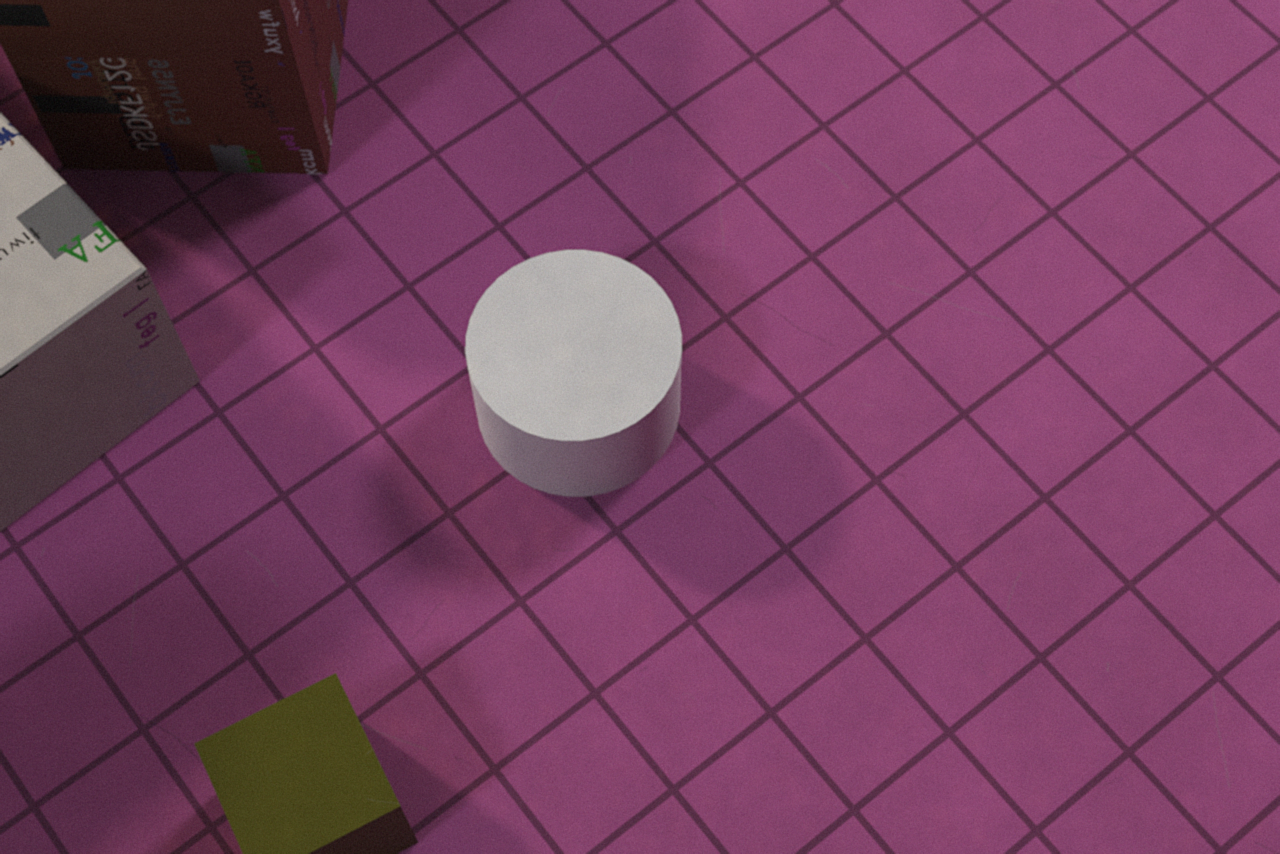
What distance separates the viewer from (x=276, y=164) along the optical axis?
17.79 inches

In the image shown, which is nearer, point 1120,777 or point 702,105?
point 1120,777

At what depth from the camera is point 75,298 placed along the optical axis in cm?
38.2

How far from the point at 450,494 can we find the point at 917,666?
109 millimetres

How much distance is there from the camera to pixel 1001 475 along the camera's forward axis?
1.379ft

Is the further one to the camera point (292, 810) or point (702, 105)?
point (702, 105)

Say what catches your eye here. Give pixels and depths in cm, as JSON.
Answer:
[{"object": "cube", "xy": [305, 779], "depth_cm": 36.1}]

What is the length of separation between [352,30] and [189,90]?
0.06 m

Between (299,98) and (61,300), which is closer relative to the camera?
(61,300)

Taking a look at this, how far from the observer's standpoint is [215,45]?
410 millimetres

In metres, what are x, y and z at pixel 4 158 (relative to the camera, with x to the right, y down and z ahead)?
(-0.134, -0.057, 0.397)

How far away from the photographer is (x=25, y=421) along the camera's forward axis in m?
0.39

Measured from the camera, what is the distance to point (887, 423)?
0.43m

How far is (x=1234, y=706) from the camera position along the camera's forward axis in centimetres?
39.7

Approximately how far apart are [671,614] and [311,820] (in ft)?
0.30

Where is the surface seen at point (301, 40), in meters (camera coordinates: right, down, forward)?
(-0.076, -0.086, 0.420)

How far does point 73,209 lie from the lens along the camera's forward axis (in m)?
0.39

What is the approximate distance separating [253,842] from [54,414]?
105 millimetres
